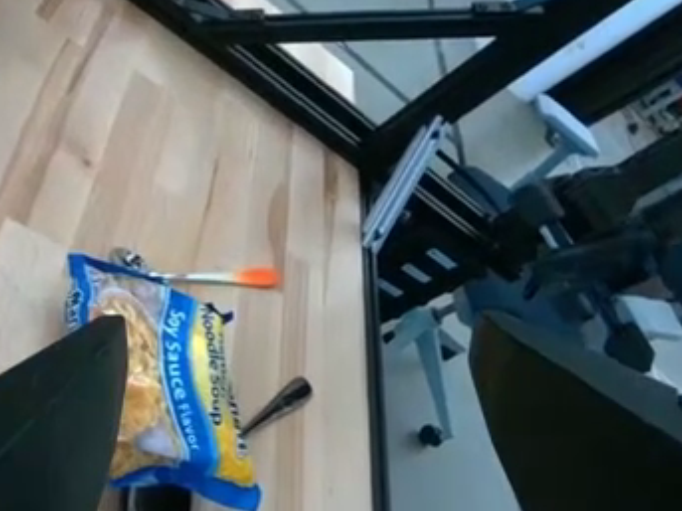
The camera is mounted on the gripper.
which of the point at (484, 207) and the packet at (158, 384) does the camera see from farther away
In terms of distance to the camera, between the point at (484, 207) and the packet at (158, 384) the larger belongs to the point at (484, 207).
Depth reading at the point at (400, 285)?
In this image, the depth of the point at (400, 285) is roughly 0.855 meters.
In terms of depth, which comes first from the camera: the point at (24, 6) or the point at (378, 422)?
Between the point at (378, 422) and the point at (24, 6), the nearer to the camera turns out to be the point at (24, 6).
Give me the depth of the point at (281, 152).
From where the picture was taken, the point at (281, 152) is about 0.619 meters away.
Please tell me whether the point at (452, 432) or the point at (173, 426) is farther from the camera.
Between the point at (173, 426) and the point at (452, 432), the one that lies farther from the camera is the point at (452, 432).
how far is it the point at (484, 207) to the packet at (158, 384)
Straight-line distance, the point at (484, 207) to the packet at (158, 384): 0.612 meters.
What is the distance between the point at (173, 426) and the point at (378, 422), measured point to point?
Taking depth into account, the point at (173, 426) and the point at (378, 422) are 0.244 meters apart.
